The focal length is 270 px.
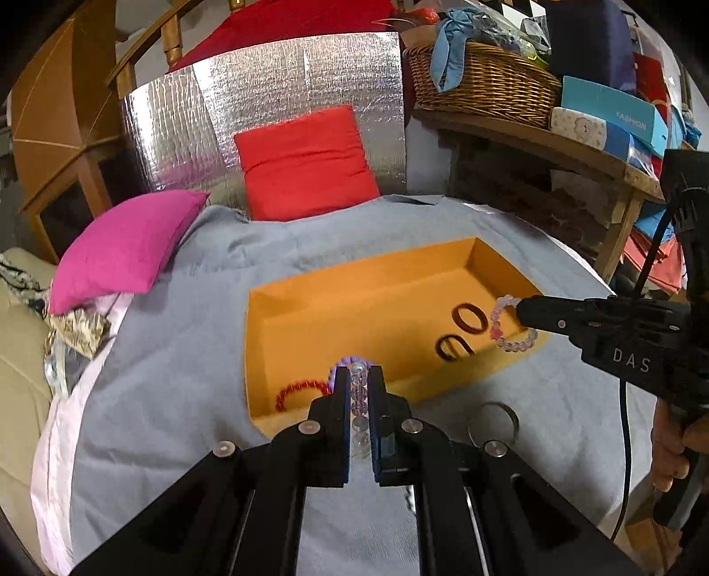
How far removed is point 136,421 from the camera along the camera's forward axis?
27.0cm

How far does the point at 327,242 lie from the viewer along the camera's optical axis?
22.12 inches

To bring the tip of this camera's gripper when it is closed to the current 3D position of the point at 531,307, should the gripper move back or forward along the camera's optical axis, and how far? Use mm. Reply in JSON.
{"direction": "forward", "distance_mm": 20}

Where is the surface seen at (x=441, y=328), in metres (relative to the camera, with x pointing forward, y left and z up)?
(0.349, -0.115, -0.033)

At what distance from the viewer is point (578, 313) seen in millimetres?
116

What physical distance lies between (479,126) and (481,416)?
714 millimetres

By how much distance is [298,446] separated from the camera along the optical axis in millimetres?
64

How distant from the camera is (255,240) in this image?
57.8cm

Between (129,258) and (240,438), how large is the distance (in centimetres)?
37.0

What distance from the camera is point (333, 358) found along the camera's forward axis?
0.34 metres

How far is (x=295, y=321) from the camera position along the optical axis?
1.283ft

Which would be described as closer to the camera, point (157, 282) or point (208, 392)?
point (208, 392)

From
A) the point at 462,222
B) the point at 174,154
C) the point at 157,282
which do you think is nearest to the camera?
the point at 157,282

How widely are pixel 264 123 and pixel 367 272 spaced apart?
2.422ft

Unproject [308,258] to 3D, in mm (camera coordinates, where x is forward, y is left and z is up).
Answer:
(520, 90, 89)

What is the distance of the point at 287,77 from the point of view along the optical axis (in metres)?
0.65

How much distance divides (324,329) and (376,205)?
0.46m

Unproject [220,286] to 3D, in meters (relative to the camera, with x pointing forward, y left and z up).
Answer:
(0.477, 0.256, 0.035)

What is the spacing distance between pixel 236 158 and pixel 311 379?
846 mm

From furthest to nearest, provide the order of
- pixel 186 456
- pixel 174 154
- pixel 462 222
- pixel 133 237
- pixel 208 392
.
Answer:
1. pixel 174 154
2. pixel 462 222
3. pixel 133 237
4. pixel 208 392
5. pixel 186 456

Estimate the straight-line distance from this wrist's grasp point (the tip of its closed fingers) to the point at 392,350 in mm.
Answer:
208

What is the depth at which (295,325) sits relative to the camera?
0.39m

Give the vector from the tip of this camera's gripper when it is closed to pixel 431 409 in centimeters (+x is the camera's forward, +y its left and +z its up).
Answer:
(13.7, -8.2, -7.7)

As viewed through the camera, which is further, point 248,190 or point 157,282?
point 248,190

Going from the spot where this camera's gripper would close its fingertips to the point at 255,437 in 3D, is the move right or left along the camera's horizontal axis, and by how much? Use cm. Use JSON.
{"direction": "left", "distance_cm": 11.1}

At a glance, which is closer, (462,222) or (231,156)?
(462,222)

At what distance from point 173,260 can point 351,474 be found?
21.42 inches
